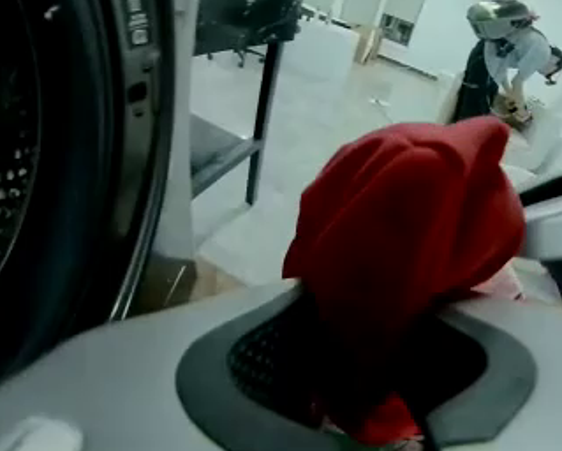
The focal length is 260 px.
> Tell me how far into the scene the spot at pixel column 291, row 22 sits, measured from the camera. I need it in m.
0.59m
> Please identify which of the spot at pixel column 231, row 74 and the spot at pixel column 207, row 288 is nearest the camera.
the spot at pixel column 207, row 288
> Is the spot at pixel column 325, row 94 in front of the spot at pixel column 296, row 141, as seen from the camera? (yes/no)
no
> distance from the spot at pixel column 325, row 94 to the spot at pixel column 207, row 288 in m?
2.24m
> So how far away from us is the spot at pixel column 525, row 110 in this picture in m?
1.35m
> What's the depth to the spot at pixel column 288, row 155 in m?
1.50m
